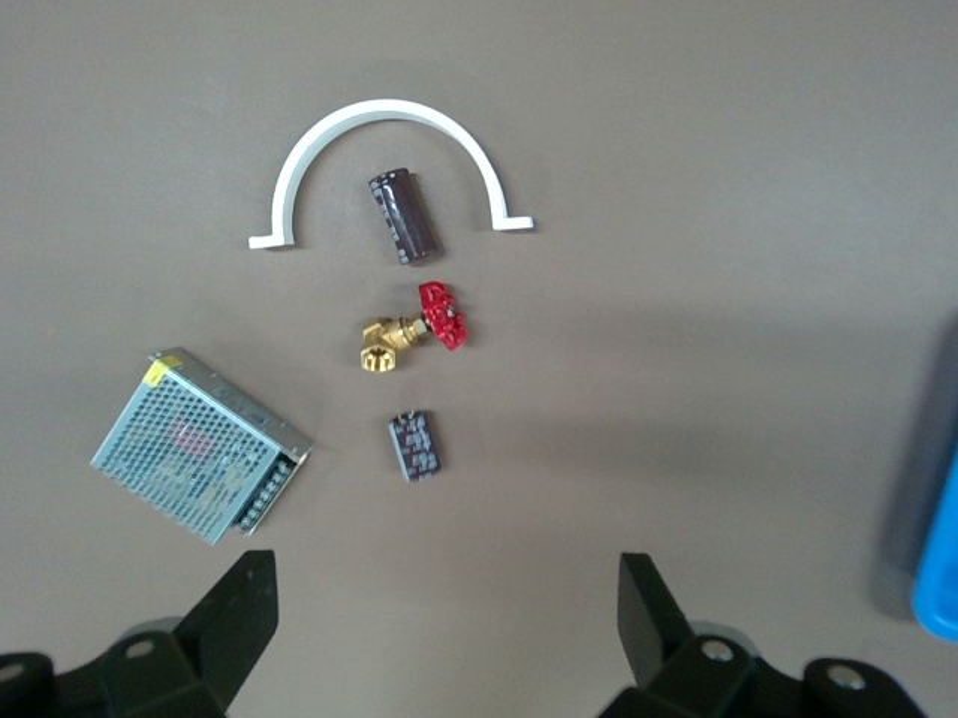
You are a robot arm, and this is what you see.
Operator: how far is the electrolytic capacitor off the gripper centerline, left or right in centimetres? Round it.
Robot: Left 4 cm
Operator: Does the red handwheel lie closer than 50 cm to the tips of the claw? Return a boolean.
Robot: True
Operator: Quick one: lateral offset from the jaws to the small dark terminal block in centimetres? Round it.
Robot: Left 4 cm
